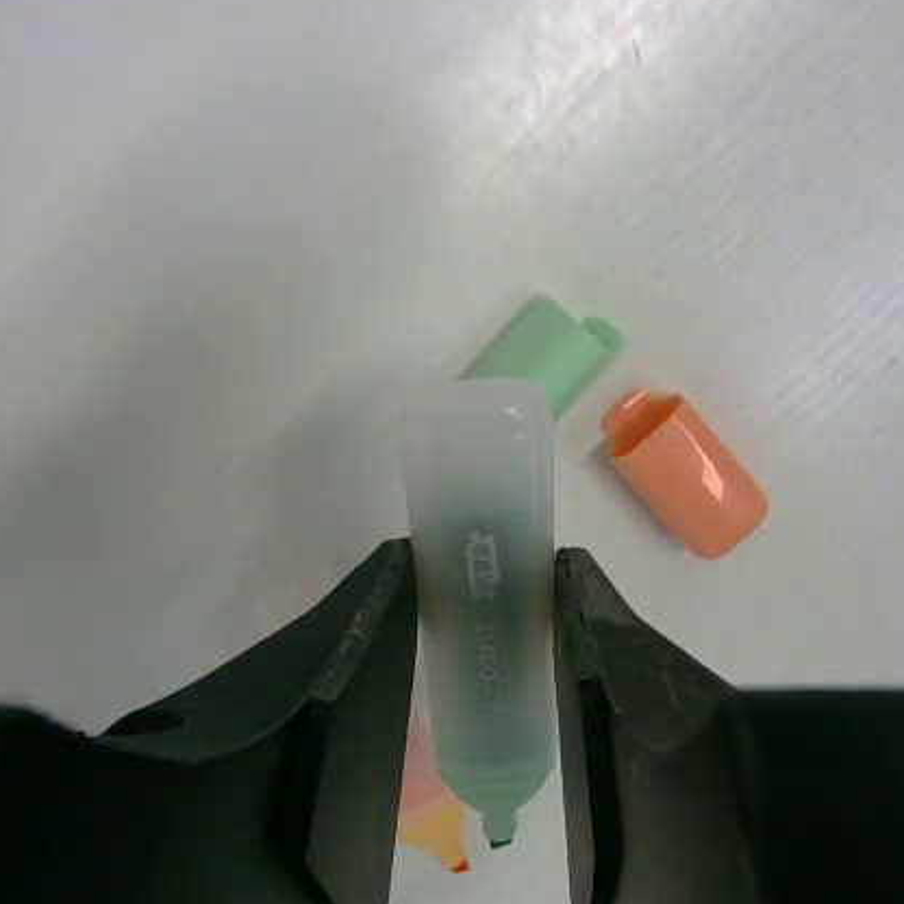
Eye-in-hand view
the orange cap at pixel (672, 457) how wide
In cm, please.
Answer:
I'd say 2.3 cm.
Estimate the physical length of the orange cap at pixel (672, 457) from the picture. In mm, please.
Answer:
46 mm, roughly.
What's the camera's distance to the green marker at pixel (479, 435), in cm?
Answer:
I'd say 13.0 cm.
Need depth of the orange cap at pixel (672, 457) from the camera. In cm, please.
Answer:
The orange cap at pixel (672, 457) sits about 20.4 cm away.
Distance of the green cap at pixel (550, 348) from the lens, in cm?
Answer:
Approximately 19.8 cm.
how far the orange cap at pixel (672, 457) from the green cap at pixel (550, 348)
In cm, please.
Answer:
approx 3.9 cm
